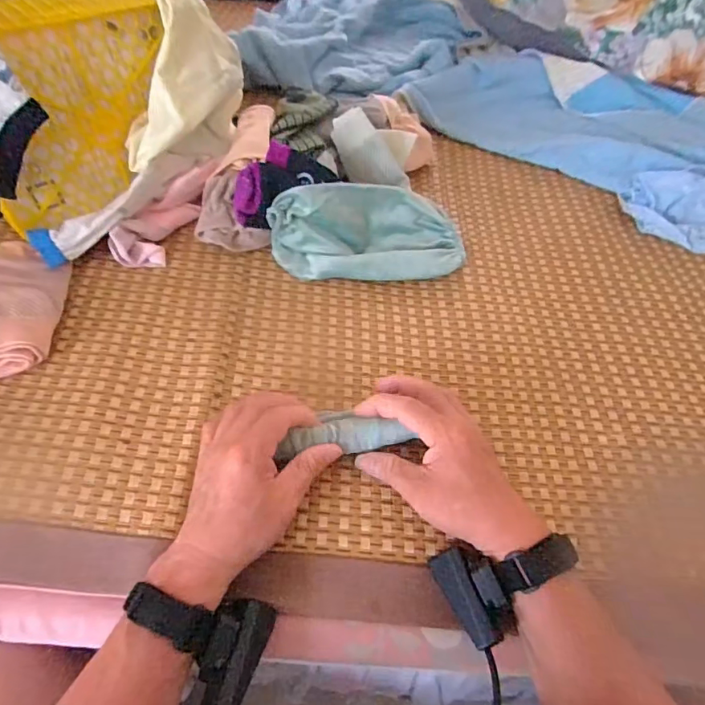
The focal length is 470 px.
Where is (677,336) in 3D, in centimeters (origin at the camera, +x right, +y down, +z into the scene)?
(37.9, -1.9, 55.0)

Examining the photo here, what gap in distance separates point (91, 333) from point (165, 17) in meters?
0.335

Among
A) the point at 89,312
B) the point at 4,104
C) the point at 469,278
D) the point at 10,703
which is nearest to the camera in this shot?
the point at 10,703

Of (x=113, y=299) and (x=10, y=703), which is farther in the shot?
(x=113, y=299)

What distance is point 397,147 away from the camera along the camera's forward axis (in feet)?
2.078

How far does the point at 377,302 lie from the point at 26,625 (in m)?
0.437

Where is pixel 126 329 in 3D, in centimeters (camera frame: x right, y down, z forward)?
(-24.2, -2.4, 50.1)

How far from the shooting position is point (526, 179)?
722mm

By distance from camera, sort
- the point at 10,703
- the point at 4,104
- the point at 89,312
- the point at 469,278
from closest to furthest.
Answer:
1. the point at 10,703
2. the point at 4,104
3. the point at 89,312
4. the point at 469,278

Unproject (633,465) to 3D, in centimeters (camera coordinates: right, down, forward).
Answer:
(26.8, 10.8, 44.7)

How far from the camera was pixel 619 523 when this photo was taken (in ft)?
1.360

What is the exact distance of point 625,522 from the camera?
0.415 metres

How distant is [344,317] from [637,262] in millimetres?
403

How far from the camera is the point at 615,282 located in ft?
1.948

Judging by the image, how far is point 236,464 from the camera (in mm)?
355

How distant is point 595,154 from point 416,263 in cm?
40.3

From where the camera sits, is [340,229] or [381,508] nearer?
[381,508]

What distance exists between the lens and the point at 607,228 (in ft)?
2.173

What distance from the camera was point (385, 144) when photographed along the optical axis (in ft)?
1.973

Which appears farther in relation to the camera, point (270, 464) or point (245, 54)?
point (245, 54)

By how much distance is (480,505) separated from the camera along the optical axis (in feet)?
1.175

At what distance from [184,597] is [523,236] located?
22.58 inches

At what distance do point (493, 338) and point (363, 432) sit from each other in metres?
0.205
